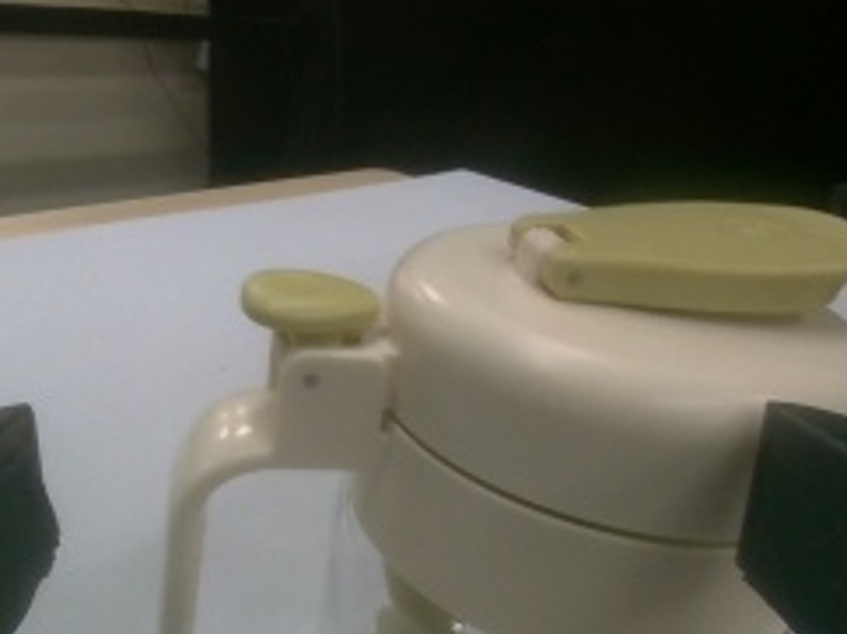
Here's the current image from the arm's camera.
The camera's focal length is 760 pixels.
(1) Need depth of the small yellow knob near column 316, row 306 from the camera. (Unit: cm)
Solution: 11.4 cm.
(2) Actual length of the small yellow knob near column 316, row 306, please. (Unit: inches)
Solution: 0.8 in.
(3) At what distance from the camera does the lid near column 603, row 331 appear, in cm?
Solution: 10.8 cm.
